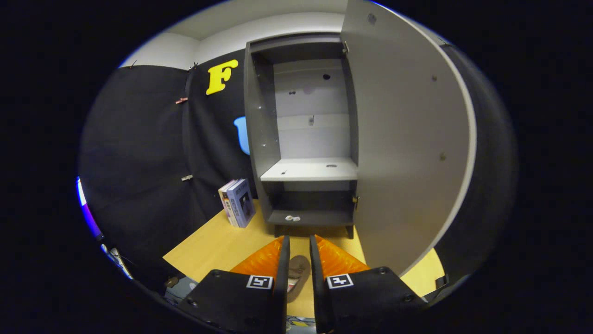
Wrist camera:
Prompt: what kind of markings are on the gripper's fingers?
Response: each one has a small black and white square tag on it.

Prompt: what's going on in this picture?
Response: a gripper with orange-tipped fingers is facing an open grey cabinet on a light wooden surface, with dark cloth hung behind it.

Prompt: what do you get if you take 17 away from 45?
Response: 28

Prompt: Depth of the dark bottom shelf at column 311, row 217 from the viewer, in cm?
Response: 57.7cm

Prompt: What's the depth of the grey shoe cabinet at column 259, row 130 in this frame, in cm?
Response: 50.8cm

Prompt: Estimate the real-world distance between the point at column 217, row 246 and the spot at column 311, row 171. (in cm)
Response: 57.4cm

